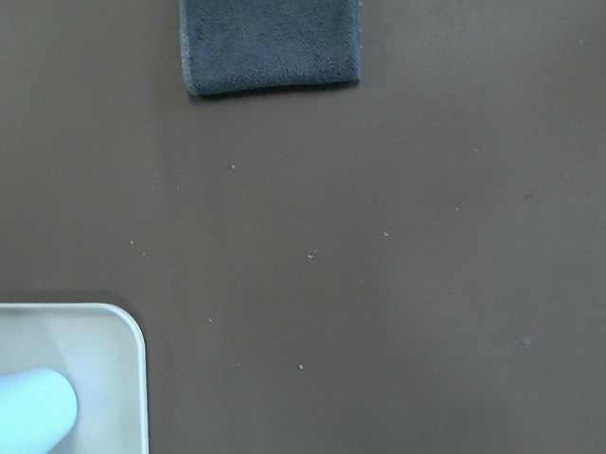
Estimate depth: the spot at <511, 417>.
0.282 meters.
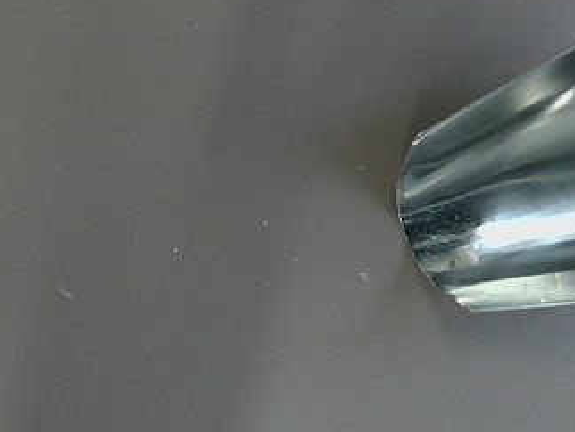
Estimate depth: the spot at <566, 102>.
0.300 meters.
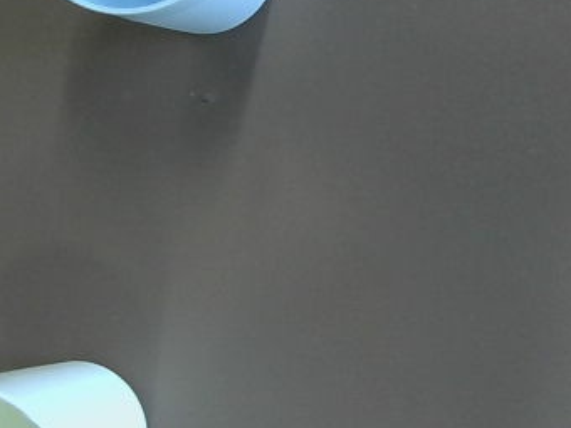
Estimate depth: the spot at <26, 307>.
0.329 meters.
